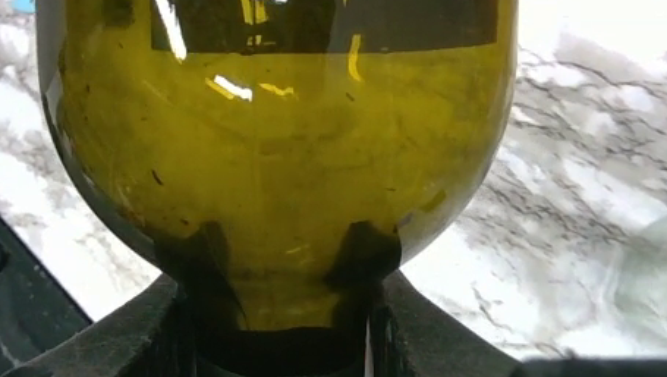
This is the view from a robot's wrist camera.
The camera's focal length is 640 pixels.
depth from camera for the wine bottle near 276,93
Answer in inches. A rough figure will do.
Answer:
About 3 in
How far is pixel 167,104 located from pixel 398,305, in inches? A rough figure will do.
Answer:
About 2 in
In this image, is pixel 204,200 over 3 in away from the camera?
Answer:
Yep
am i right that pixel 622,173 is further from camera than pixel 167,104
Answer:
Yep
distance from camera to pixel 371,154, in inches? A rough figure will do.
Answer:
About 4 in
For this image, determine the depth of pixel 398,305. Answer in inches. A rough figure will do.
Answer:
About 4 in
